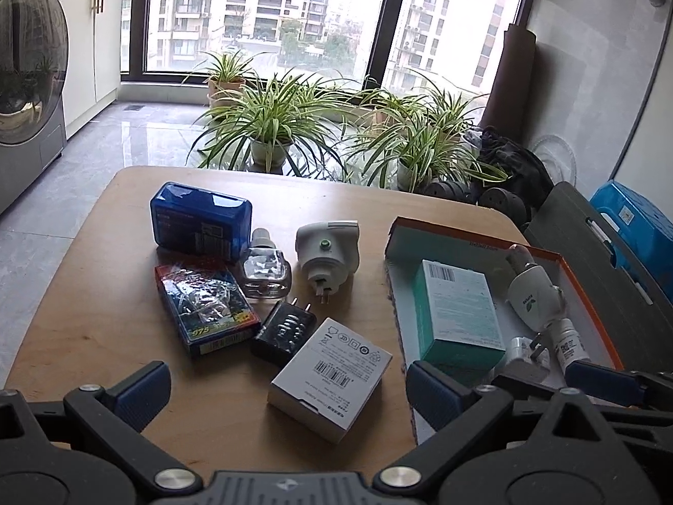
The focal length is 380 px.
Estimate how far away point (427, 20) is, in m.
1.442
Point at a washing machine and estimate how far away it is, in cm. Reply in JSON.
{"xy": [4, 82], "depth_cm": 69.7}
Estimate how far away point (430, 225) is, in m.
0.358
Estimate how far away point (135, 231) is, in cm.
36.0
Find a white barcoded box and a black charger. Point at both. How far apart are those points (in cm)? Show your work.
White barcoded box: at (329, 379), depth ≈ 24.0 cm
Black charger: at (284, 332), depth ≈ 27.0 cm
Gap across the image ≈ 4.0 cm
Depth gap = 27.0 − 24.0 = 3.0 cm
Straight-line distance = √(gap across the image² + depth gap²) = √(4.0² + 3.0²) = 5.0 cm
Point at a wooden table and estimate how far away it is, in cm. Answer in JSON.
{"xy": [86, 328], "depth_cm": 26.6}
